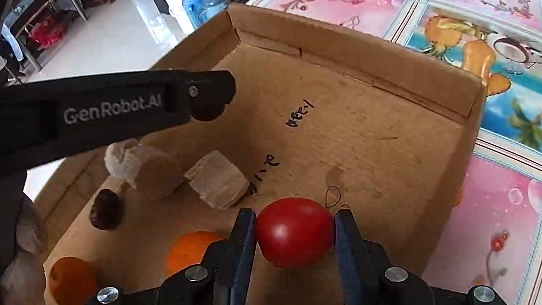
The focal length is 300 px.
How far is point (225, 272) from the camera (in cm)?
7.9
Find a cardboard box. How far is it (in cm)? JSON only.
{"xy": [381, 142], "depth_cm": 16.5}
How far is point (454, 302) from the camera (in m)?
0.068
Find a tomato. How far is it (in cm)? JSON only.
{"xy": [295, 229], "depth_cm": 11.3}
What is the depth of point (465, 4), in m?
0.236
